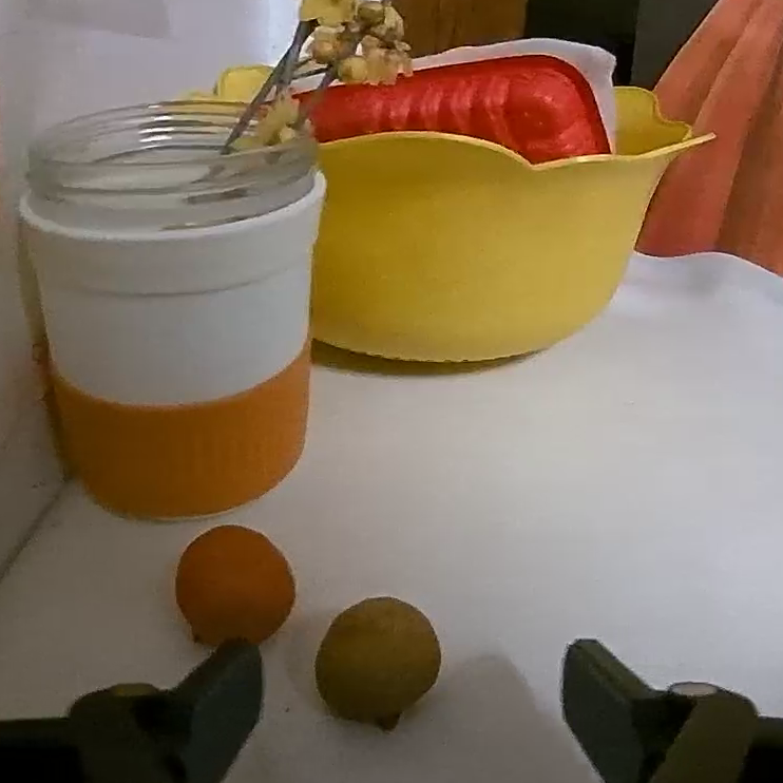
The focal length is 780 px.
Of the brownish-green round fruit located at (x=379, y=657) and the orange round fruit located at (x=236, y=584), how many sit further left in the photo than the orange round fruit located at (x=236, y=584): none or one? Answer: none
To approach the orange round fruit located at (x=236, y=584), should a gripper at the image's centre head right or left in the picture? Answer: left
